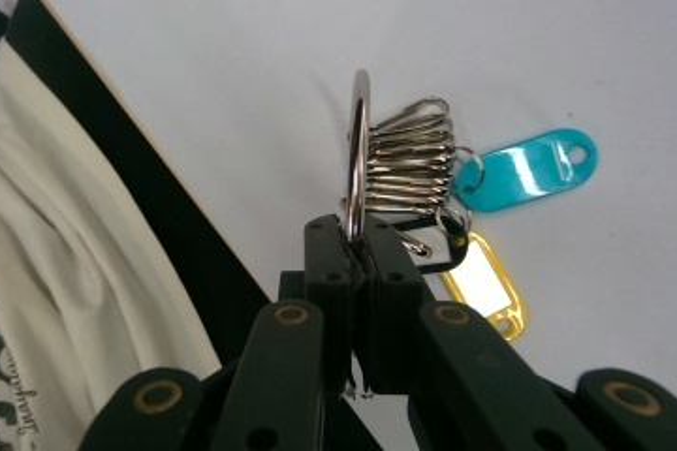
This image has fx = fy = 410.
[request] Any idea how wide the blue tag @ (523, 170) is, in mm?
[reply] 21 mm
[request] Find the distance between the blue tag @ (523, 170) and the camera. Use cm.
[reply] 14.9 cm
